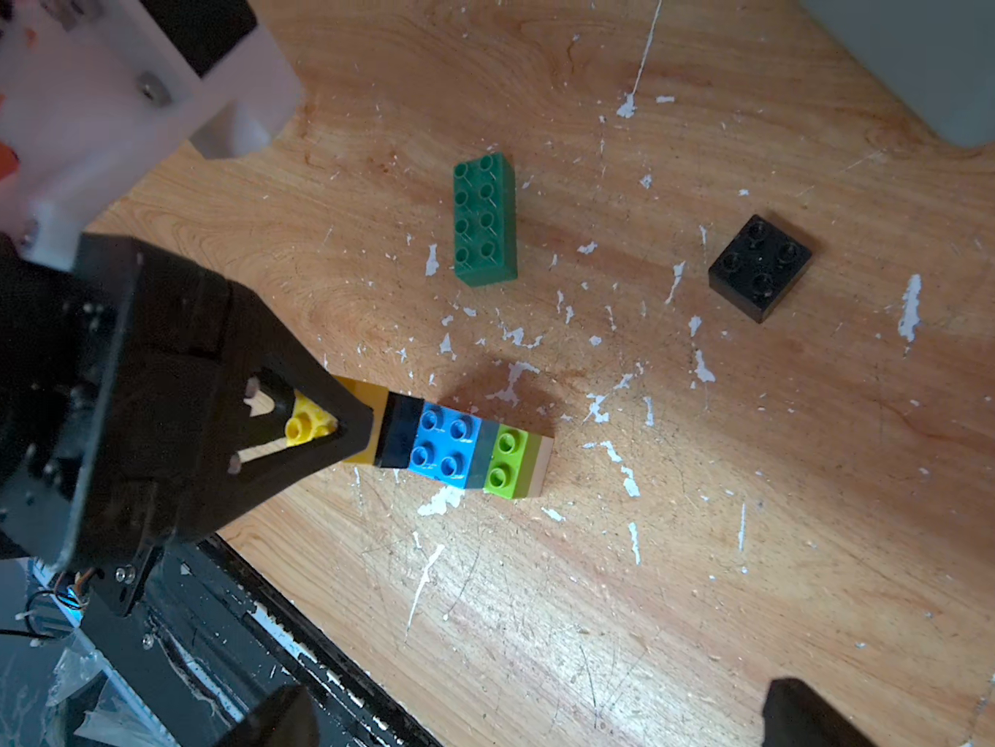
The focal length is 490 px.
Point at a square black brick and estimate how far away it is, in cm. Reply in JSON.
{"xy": [765, 257], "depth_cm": 22.3}
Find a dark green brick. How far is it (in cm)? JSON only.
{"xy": [487, 253], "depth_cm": 27.5}
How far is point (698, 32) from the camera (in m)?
0.265
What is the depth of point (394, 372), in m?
0.314
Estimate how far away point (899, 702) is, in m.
0.204
